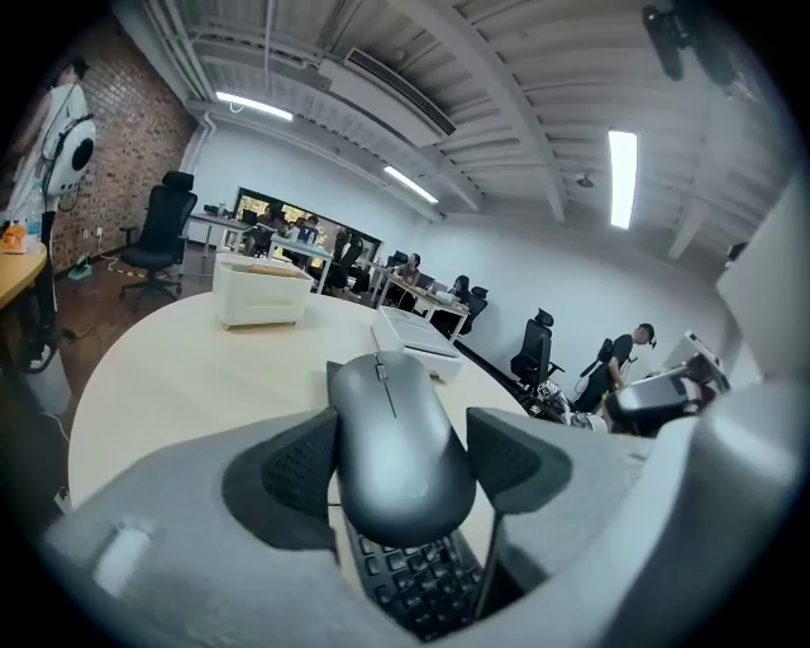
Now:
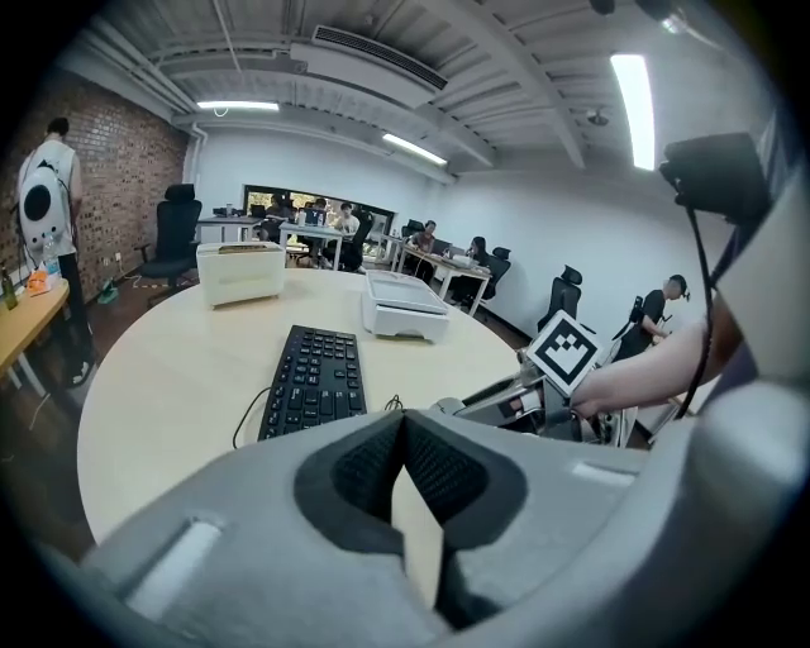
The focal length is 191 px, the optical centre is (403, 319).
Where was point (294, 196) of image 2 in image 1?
[286, 209]
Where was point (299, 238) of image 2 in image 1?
[284, 252]
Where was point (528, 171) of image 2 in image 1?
[511, 219]
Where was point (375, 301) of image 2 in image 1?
[401, 343]
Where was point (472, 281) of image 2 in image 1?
[452, 317]
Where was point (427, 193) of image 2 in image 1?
[414, 227]
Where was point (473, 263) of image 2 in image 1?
[455, 300]
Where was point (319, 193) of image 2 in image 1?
[312, 210]
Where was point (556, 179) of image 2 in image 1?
[536, 228]
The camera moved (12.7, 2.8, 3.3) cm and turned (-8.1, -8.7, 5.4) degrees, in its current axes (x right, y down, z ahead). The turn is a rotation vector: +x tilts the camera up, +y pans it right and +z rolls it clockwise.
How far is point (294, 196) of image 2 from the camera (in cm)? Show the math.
Same point in image 1: (286, 209)
Lens distortion: too large to triangulate
Depth ≈ 325.6 cm
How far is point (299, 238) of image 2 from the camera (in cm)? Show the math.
Same point in image 1: (284, 252)
Lens distortion: too large to triangulate
Depth ≈ 322.8 cm
